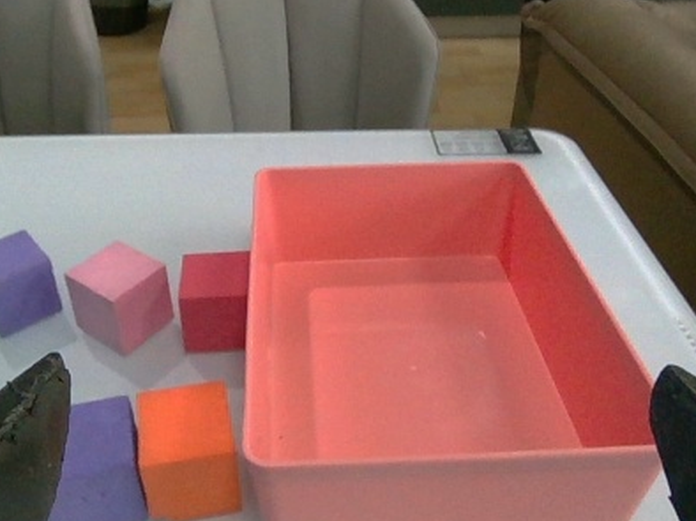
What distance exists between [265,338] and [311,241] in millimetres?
158

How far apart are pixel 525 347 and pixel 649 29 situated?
1.021 metres

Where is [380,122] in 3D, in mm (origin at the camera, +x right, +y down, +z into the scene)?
(52, -224, 1140)

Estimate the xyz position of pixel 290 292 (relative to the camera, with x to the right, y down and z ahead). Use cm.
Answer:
(-5.2, 2.8, 63.2)

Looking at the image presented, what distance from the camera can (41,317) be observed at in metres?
0.594

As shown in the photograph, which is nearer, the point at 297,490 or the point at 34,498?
the point at 34,498

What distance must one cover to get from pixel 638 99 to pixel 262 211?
2.958 feet

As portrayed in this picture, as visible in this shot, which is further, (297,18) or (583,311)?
(297,18)

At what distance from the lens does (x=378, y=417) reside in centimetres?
51.9

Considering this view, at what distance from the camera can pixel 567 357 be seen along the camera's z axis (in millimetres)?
527

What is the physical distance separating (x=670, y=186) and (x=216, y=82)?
2.423 ft

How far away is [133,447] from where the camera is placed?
16.55 inches

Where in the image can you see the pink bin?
(444,474)

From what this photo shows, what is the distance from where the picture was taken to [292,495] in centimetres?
38.7

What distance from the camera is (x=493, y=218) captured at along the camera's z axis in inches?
25.96

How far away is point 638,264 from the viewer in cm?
69.4

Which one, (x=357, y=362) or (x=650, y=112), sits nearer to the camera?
(x=357, y=362)

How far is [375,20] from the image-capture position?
1079 millimetres
